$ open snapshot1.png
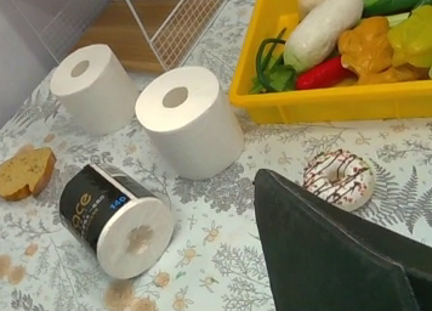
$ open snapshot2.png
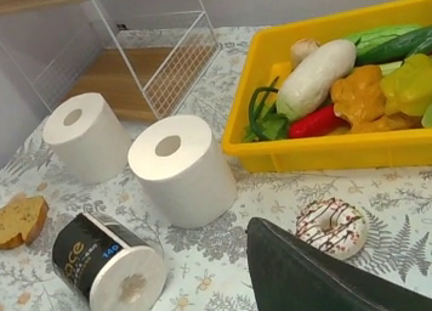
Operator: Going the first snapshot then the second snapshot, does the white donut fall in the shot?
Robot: yes
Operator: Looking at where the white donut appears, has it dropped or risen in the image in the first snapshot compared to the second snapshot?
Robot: risen
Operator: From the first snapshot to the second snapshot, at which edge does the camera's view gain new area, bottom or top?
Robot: top
